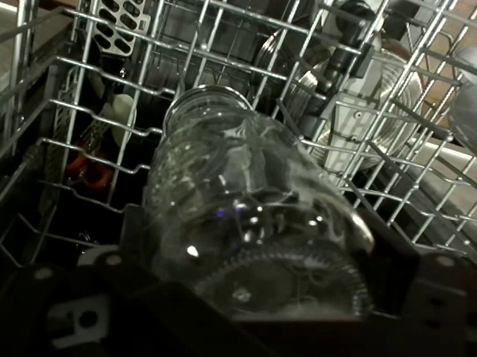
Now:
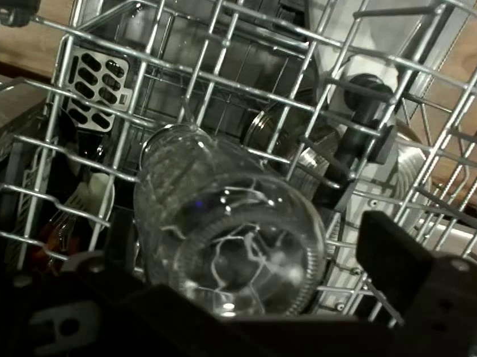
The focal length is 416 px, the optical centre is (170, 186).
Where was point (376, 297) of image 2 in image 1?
[356, 194]
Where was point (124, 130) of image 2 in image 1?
[148, 51]
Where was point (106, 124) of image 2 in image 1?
[127, 49]
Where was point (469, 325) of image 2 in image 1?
on the gripper
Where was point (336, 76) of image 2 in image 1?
[328, 1]
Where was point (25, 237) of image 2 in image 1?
[67, 144]
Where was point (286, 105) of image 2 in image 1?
[284, 28]
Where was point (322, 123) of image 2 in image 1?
[317, 44]
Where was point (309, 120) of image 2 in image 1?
[304, 42]
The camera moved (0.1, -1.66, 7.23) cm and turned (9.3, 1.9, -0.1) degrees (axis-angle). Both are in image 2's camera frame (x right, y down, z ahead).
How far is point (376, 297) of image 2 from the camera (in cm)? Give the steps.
Match in image 1: (356, 194)
Lens distortion: small
Without the rotation = (356, 194) rotated by (-9.3, -1.9, 0.1) degrees = (342, 262)
Parallax in y = 262 - 297 = -35 px
Pixels from centre = 262 - 186 = 76 px
Depth = (focal length * move down - pixels from centre * move ahead) / parallax = (416 * (-1.66) - 76 * 7.23) / (-35) = (-690.56 - 549.48) / (-35) = -1240.04 / (-35) = 35.4 cm
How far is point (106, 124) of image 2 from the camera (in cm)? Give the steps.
Match in image 1: (127, 49)
Lens distortion: small
Without the rotation = (127, 49) rotated by (-9.3, -1.9, 0.1) degrees = (115, 120)
Parallax in x = 115 - 106 = 9 px, too small to triangulate
Depth by eye ≈ 50.2 cm
